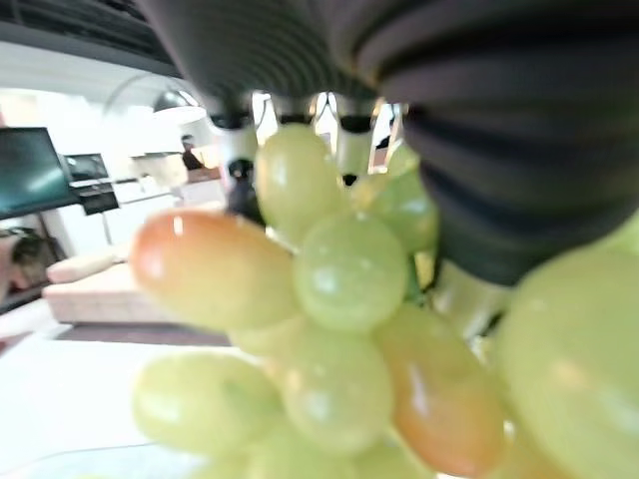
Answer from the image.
Camera-to-point at <501, 59> range? 44 millimetres
How far off is the point at <197, 318> from whoever took this picture? 65 millimetres
Less than 90 millimetres between the lens and the point at <438, 344>? Yes or no? Yes
What's the camera depth reading for the point at <468, 464>? 60 millimetres
